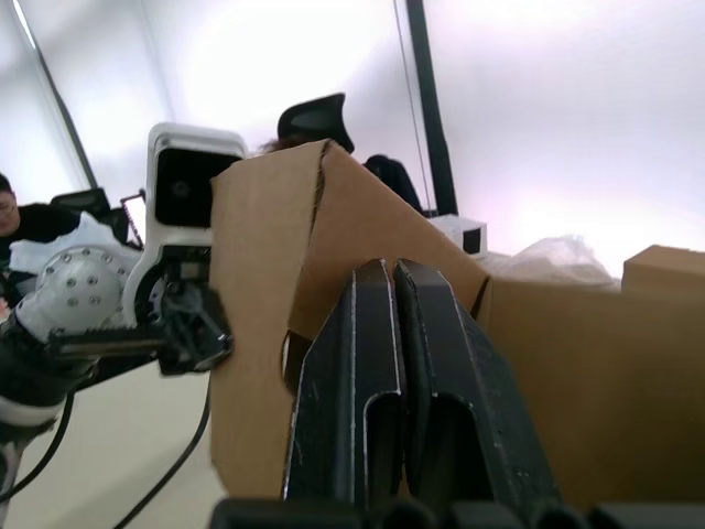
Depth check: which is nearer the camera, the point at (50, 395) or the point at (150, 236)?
point at (150, 236)
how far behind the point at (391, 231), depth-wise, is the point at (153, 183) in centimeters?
9.9
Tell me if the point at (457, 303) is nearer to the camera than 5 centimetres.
No.
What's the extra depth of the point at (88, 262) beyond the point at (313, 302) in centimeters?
15.9
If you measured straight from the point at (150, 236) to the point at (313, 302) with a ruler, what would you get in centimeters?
14.7
